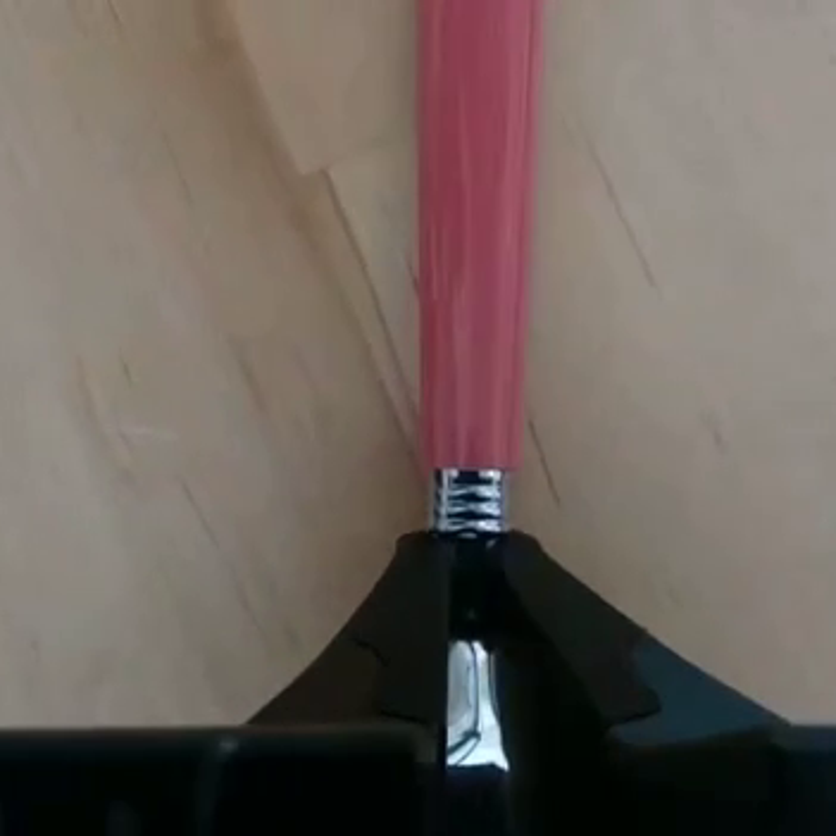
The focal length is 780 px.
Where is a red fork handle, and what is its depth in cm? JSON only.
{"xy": [475, 425], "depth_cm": 10.2}
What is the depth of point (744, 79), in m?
0.112
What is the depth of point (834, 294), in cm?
10.9
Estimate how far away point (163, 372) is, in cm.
11.2
